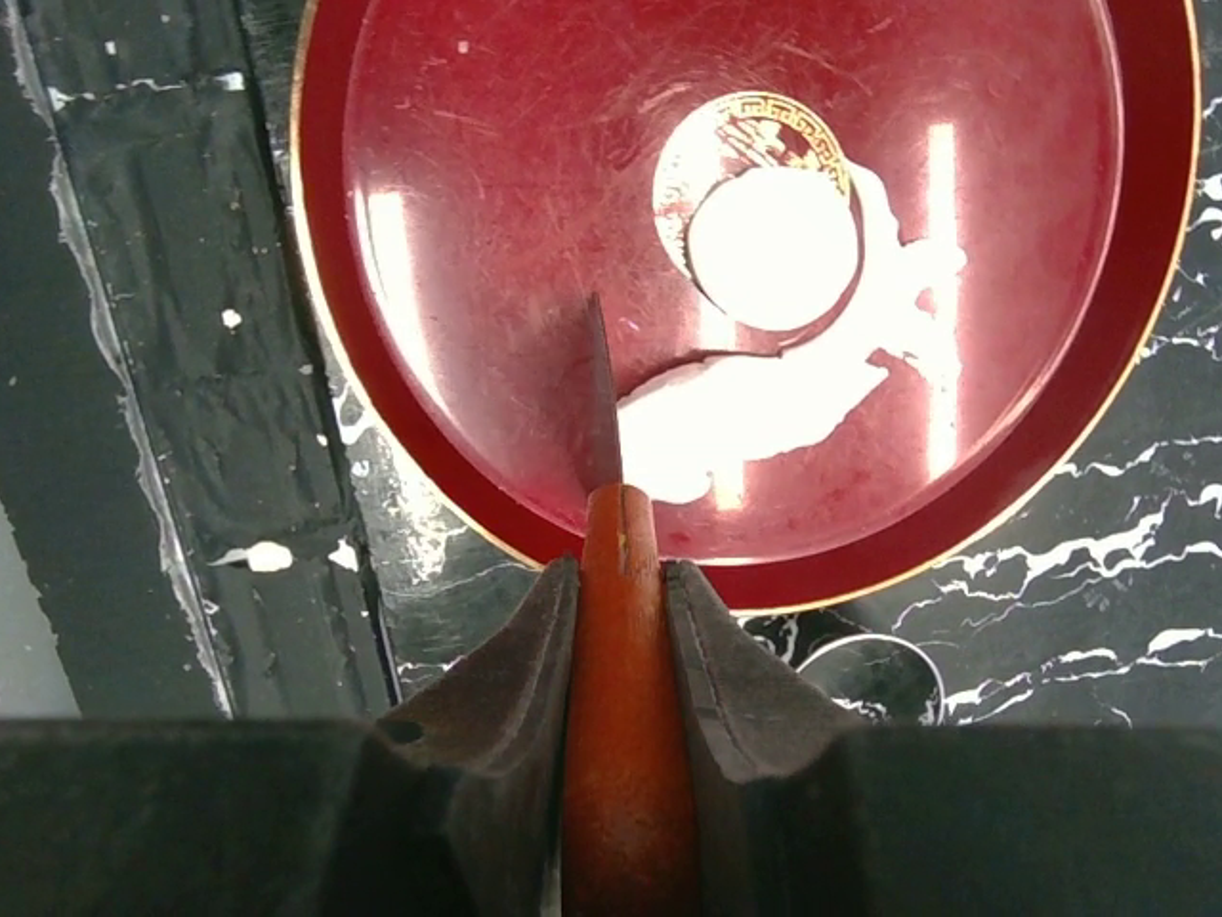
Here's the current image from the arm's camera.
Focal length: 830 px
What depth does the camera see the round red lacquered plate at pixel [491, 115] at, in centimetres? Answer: approx. 27 centimetres
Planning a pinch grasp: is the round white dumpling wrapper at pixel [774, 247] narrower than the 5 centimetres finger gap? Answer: no
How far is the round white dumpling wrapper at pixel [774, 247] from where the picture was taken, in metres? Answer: approx. 0.29 metres
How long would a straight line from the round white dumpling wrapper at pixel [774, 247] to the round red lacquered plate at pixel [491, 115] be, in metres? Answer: approx. 0.11 metres
